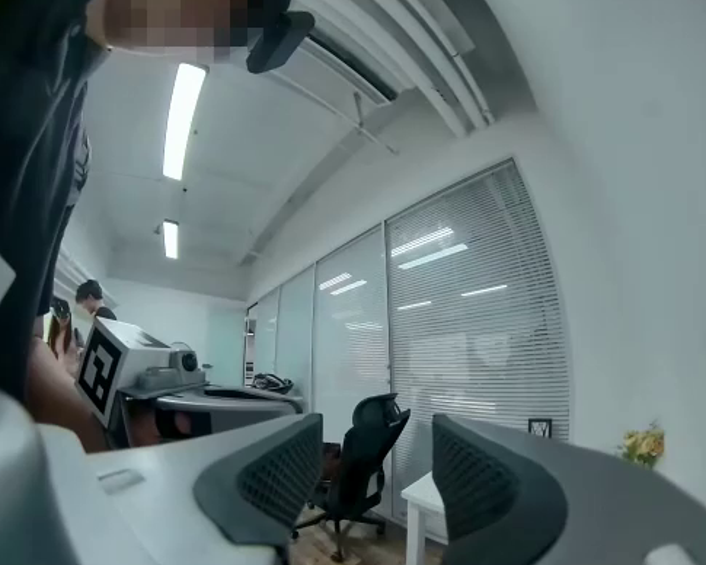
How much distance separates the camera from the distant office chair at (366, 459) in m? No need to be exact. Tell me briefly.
The distance from the camera to the distant office chair at (366, 459) is 1.0 m.
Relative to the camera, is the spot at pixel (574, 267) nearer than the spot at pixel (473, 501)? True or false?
false
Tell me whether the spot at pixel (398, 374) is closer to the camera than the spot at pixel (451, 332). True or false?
false
